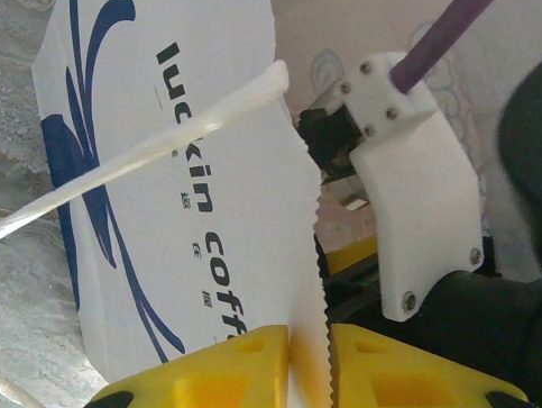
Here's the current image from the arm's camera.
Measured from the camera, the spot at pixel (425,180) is 5.2 inches away.
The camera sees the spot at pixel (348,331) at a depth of 3.4 inches.
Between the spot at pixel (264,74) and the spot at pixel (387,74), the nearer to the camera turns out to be the spot at pixel (264,74).
